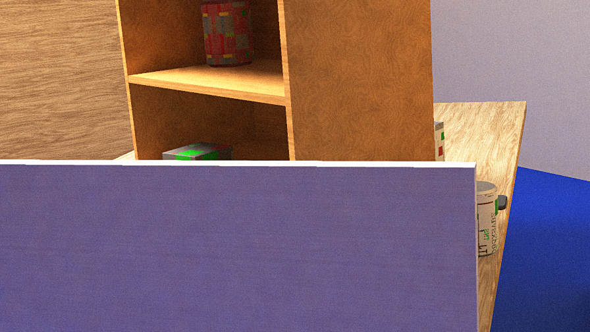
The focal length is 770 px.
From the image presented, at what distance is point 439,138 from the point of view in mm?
1332

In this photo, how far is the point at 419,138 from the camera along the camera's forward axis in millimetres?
1065

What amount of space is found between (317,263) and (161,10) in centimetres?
66.9

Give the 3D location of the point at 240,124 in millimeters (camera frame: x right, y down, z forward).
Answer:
(-102, -76, 1427)

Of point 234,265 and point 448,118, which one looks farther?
point 448,118

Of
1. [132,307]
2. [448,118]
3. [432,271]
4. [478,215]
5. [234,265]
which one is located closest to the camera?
[432,271]

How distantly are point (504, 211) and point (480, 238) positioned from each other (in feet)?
0.816

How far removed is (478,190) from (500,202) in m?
0.283

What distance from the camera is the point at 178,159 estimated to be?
1.241 metres

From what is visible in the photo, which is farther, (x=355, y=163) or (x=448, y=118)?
(x=448, y=118)

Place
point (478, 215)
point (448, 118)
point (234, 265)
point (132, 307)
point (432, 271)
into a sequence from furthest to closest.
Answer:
point (448, 118) > point (478, 215) > point (132, 307) > point (234, 265) > point (432, 271)

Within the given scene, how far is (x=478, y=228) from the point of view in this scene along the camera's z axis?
1.228 m

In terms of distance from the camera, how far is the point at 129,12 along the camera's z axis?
1.263m

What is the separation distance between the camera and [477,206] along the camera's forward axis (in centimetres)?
121.9

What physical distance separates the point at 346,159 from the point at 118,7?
50.5 centimetres

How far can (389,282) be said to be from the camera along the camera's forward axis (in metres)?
0.772

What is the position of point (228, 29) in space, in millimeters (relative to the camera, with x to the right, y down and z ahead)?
(-109, -224, 1269)

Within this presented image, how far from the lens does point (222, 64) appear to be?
128.3cm

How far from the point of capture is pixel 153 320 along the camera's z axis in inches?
34.41

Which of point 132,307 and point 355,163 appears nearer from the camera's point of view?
point 355,163

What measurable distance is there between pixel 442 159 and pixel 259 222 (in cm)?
62.7

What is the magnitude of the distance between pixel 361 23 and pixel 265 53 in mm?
426

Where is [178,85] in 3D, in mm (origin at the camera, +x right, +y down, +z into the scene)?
(-174, -120, 1144)
